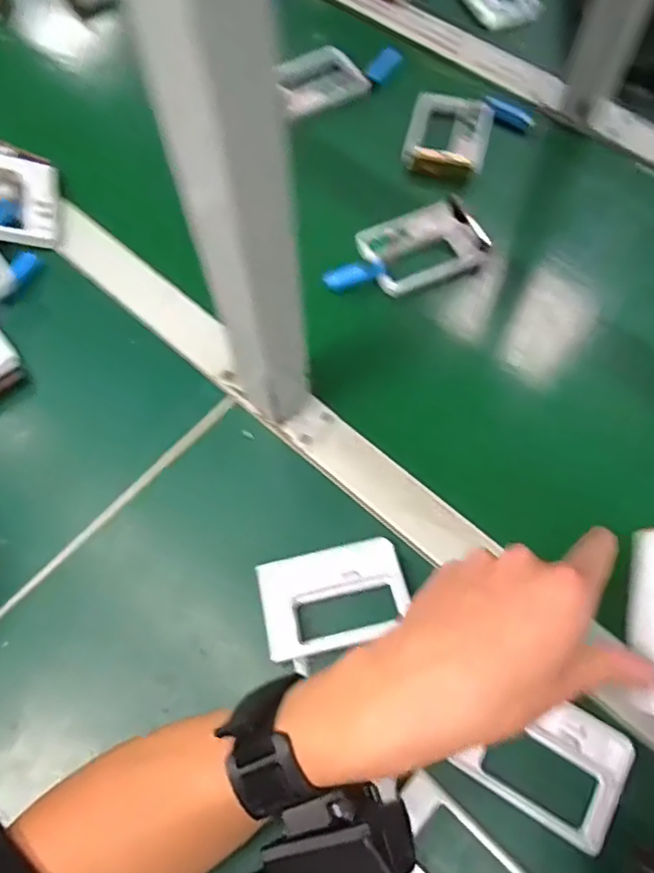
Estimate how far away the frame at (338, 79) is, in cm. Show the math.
Edges: (281, 99), (402, 56)
Actual span ~ 13.3 cm
Span in the image = sqrt((402 - 281)**2 + (99 - 56)**2) = 128 px
Focal length ~ 620 px
Depth = focal length * actual span / span in the image = 620 * 13.3 / 128 = 64.4 cm
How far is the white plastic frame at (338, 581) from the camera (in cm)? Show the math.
Edges: (264, 623), (408, 589)
Actual span ~ 9.8 cm
Span in the image = sqrt((408 - 264)**2 + (623 - 589)**2) = 148 px
Depth = focal length * actual span / span in the image = 620 * 9.8 / 148 = 41.1 cm
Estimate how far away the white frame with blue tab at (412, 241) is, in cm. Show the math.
Edges: (324, 284), (481, 227)
Actual span ~ 14.7 cm
Span in the image = sqrt((481 - 324)**2 + (284 - 227)**2) = 167 px
Depth = focal length * actual span / span in the image = 620 * 14.7 / 167 = 54.6 cm
